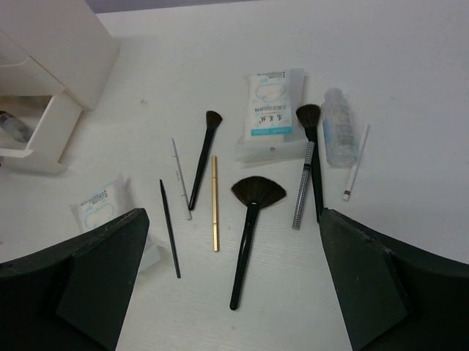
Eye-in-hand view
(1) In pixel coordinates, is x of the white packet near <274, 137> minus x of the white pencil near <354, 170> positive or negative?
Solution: Negative.
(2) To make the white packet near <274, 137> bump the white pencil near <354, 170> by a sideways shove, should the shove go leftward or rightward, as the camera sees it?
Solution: Rightward.
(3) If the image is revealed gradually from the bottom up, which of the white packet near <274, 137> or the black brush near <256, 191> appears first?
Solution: The black brush.
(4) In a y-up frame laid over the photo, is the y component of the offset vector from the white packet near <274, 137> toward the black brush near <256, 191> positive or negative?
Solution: Negative.
